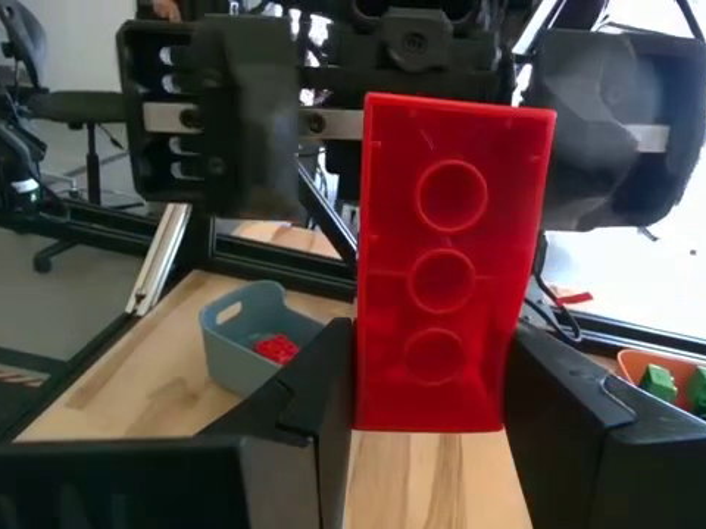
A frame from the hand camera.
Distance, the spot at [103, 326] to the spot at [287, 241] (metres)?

0.268m or so.

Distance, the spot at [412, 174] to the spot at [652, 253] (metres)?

3.967m or so.

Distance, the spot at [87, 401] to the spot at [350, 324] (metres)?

0.353m or so.

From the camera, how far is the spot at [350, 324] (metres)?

About 0.101m from the camera.

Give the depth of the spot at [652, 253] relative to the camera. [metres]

Its depth is about 3.373m.

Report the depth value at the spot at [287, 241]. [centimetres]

67.3cm or so.

